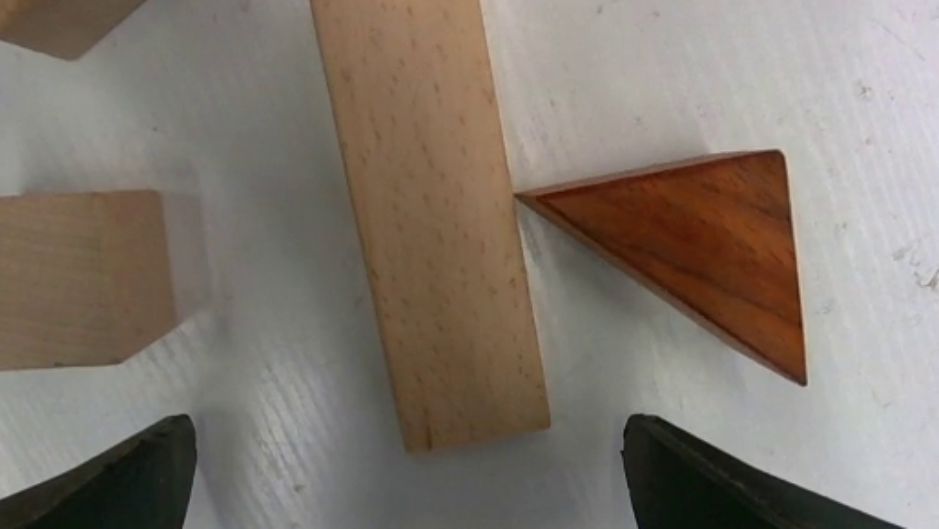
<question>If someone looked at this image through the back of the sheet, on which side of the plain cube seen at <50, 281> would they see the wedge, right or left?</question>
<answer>left</answer>
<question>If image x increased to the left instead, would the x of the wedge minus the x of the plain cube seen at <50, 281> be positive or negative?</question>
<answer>negative</answer>
